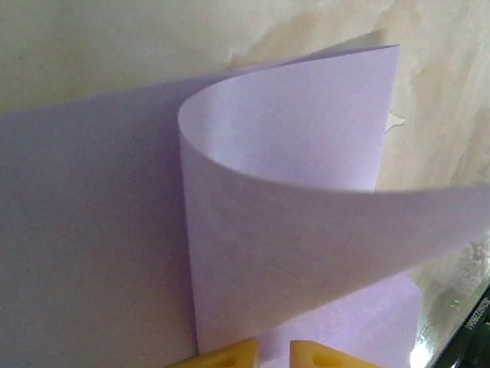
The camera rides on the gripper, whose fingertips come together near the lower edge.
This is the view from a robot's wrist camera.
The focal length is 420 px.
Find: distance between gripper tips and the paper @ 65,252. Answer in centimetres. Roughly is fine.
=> 6 centimeters.
